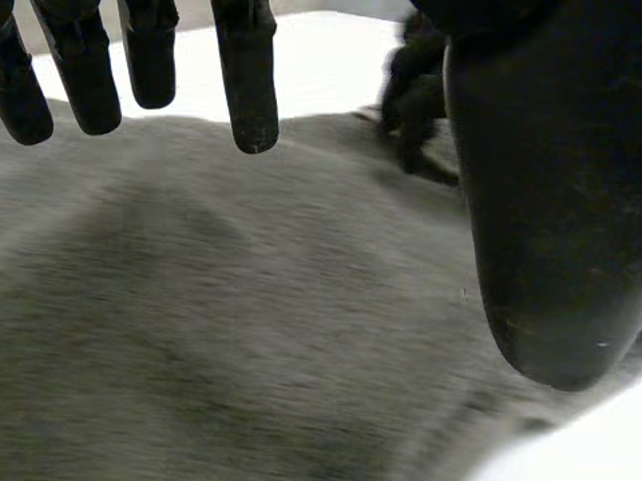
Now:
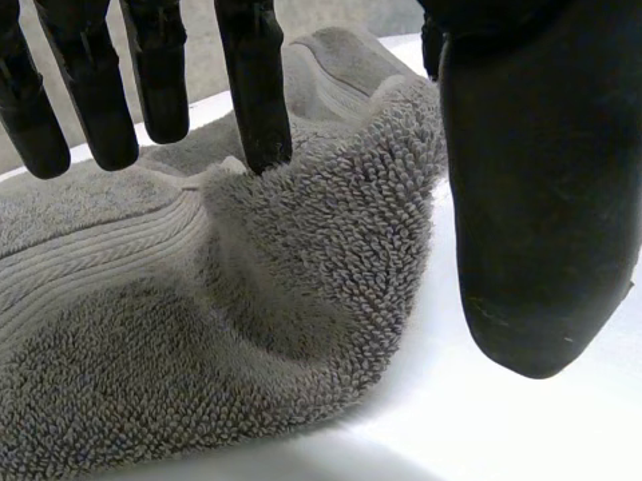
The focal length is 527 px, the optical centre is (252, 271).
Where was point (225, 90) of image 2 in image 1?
hidden
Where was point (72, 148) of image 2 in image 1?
out of view
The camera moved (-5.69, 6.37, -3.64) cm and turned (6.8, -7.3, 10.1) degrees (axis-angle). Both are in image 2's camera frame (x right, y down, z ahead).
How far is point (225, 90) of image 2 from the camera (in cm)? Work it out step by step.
Match in image 1: hidden, so can't triangulate
Depth ≈ 81.0 cm
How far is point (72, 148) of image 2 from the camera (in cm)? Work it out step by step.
Match in image 1: out of view, so can't triangulate
Depth ≈ 66.4 cm
